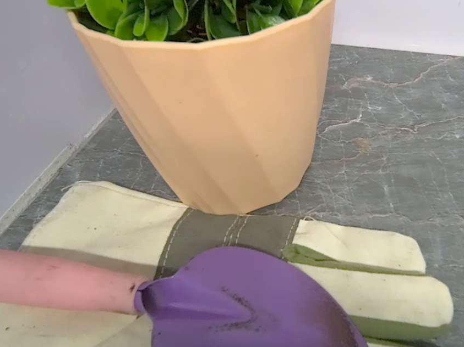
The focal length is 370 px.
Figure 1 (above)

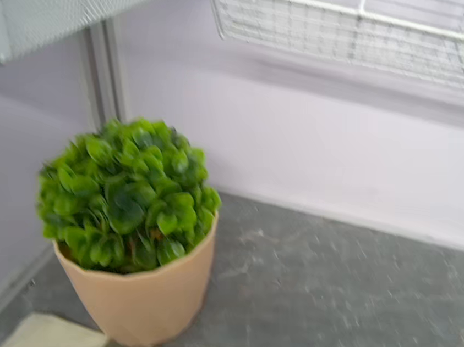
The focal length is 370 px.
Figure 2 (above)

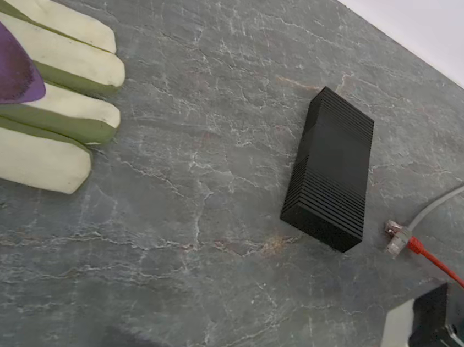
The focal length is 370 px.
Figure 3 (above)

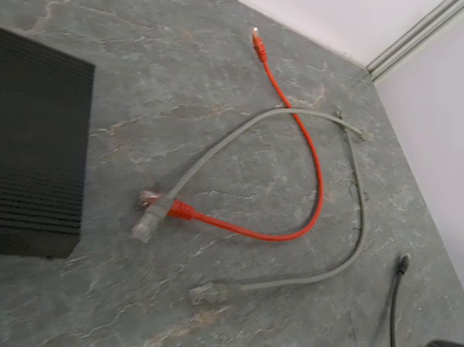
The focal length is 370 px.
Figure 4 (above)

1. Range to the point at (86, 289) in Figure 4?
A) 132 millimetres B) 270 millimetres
B) 270 millimetres
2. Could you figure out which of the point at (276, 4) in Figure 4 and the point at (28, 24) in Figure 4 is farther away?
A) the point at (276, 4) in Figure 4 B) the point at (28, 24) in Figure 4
A) the point at (276, 4) in Figure 4
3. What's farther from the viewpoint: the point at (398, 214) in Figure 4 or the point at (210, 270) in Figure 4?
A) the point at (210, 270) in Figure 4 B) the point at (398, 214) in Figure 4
B) the point at (398, 214) in Figure 4
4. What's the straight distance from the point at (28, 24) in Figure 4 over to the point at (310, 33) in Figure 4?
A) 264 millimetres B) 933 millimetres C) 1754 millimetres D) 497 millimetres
D) 497 millimetres
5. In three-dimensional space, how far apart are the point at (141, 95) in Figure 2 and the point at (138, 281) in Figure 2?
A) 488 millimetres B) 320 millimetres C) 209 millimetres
B) 320 millimetres
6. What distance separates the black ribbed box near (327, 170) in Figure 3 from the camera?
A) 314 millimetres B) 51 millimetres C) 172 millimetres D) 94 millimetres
A) 314 millimetres
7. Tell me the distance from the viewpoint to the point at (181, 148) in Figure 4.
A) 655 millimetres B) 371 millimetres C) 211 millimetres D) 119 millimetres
B) 371 millimetres
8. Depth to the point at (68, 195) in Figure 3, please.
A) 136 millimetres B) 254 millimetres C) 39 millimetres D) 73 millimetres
B) 254 millimetres
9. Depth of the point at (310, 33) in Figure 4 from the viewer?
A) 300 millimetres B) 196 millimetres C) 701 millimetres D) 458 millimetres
C) 701 millimetres
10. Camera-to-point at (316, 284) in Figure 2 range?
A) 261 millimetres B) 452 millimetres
B) 452 millimetres
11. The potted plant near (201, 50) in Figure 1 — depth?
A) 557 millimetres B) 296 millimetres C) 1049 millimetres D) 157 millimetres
D) 157 millimetres
